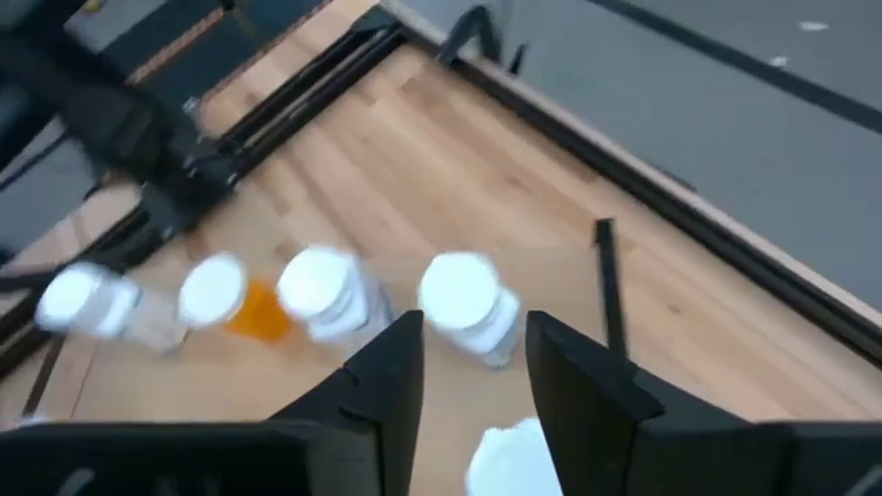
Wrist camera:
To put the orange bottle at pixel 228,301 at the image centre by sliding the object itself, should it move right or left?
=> Right
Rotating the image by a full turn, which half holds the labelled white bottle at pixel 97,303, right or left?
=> Left
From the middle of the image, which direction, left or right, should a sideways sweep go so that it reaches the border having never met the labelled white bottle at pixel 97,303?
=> Right
